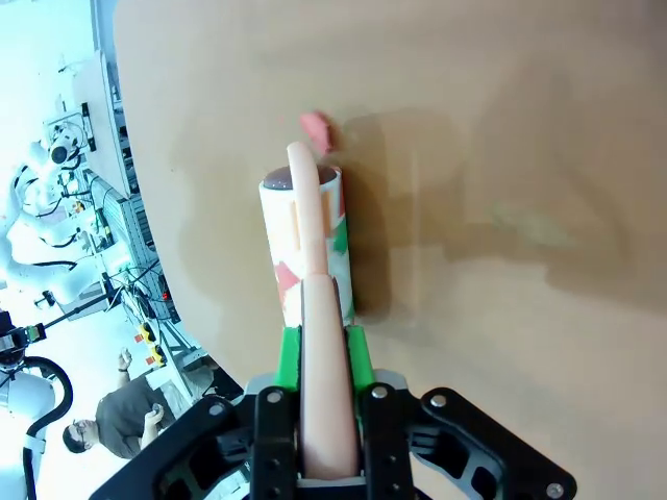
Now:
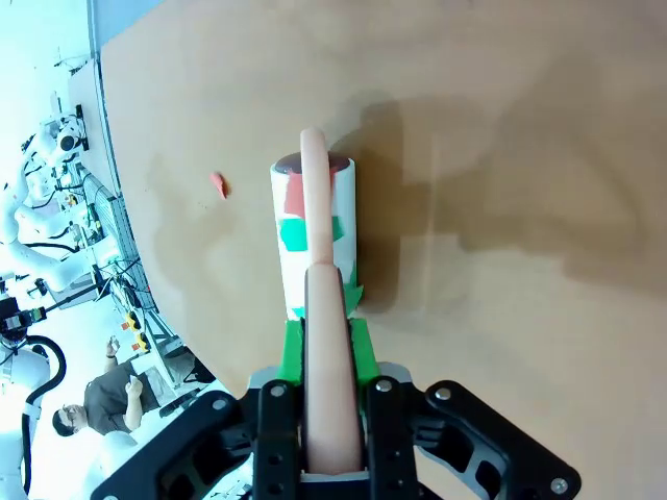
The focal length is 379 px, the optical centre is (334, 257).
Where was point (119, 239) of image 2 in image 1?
[130, 244]
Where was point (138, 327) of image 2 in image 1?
[152, 339]
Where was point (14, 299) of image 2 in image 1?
[7, 313]
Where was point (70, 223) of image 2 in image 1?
[77, 230]
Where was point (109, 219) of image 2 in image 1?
[120, 223]
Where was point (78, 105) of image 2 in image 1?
[84, 103]
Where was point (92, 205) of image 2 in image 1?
[100, 210]
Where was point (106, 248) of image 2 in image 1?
[117, 255]
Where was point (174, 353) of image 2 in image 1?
[192, 366]
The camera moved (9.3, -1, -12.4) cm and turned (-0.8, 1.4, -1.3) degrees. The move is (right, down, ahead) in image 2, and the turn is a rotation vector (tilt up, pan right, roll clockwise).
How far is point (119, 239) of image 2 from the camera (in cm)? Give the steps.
Same point in image 1: (130, 244)
Lens distortion: too large to triangulate
Depth ≈ 149.2 cm
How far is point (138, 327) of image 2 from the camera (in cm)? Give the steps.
Same point in image 1: (152, 339)
Lens distortion: too large to triangulate
Depth ≈ 176.2 cm
